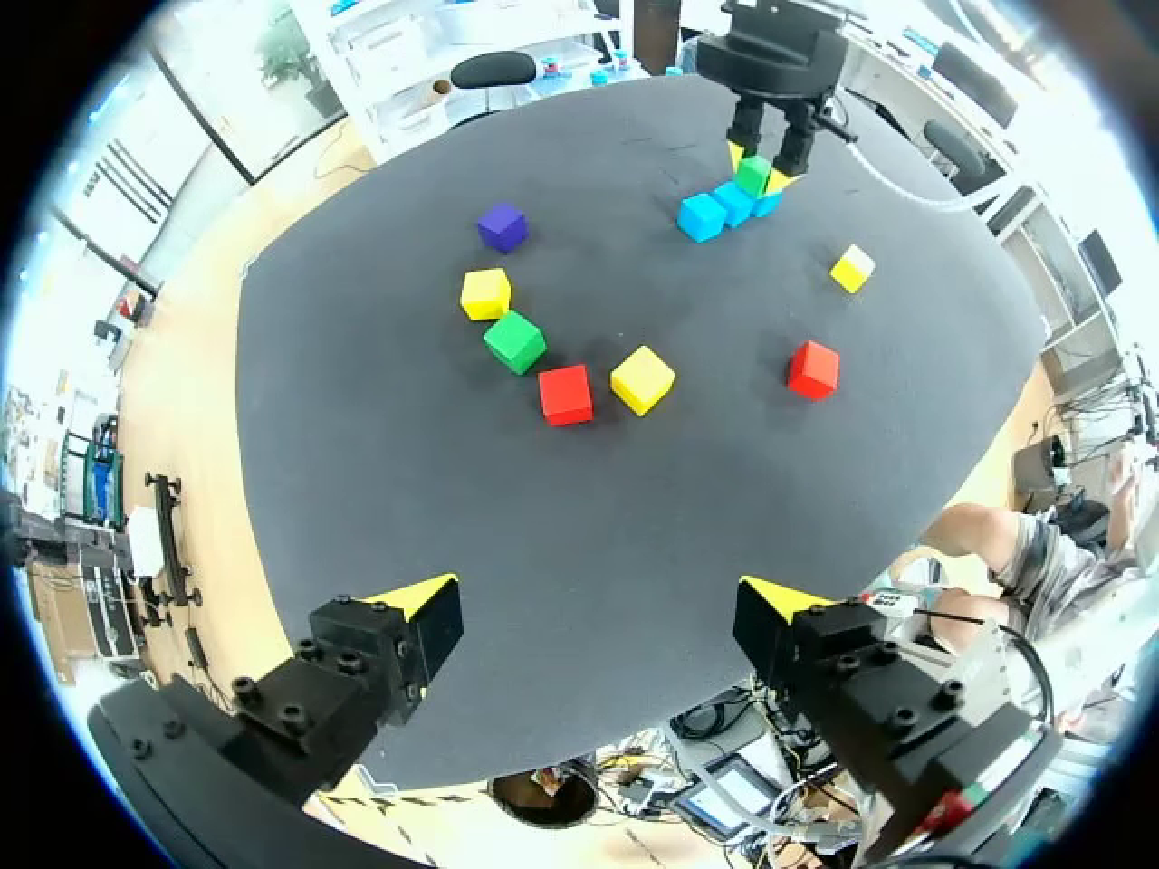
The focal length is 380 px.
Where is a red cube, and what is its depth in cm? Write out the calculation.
Location: (565, 393)
Endpoints: (541, 400), (591, 392)
Apparent span = sqrt((591 - 541)^2 + (400 - 392)^2) = 51 px
Real span ≈ 3.2 cm
Depth = focal length * real span / apparent span = 380 * 3.2 / 51 = 23.8 cm
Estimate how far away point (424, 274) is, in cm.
30.3
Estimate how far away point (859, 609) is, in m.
0.069
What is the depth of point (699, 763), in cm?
56.9
